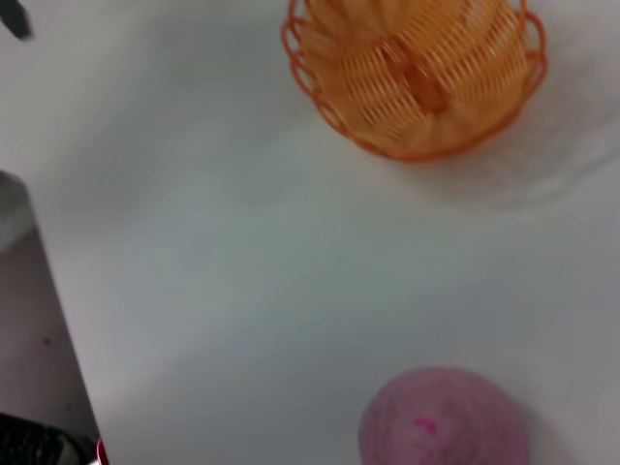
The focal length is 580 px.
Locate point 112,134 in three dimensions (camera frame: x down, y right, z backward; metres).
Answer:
(-0.078, -0.159, -0.461)

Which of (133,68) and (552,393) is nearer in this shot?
(552,393)

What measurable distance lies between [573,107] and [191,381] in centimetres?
26.5

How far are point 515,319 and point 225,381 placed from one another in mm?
157

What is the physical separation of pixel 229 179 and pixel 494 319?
198mm

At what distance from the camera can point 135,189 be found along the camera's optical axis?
1.386 ft

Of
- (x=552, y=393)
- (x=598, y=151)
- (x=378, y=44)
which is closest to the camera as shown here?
(x=552, y=393)

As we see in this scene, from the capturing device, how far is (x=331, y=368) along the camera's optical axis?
30.6cm

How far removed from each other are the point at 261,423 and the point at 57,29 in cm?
44.9

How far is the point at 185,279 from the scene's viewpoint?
36.7 centimetres

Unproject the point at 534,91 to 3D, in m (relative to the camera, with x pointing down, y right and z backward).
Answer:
(-0.082, 0.125, -0.339)

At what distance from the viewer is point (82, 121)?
482mm

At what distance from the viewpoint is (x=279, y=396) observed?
30.9 cm

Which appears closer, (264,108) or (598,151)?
(598,151)

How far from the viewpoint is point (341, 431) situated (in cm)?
29.0

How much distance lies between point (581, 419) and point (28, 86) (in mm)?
513

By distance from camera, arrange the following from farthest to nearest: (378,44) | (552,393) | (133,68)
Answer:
(133,68) > (378,44) > (552,393)

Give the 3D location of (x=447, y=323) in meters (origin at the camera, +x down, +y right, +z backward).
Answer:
(0.045, 0.066, -0.298)

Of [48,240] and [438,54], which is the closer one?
[438,54]

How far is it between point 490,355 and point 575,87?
166 millimetres

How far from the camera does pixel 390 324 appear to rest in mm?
307

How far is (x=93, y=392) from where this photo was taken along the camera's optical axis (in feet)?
1.147

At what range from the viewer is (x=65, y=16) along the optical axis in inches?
22.52
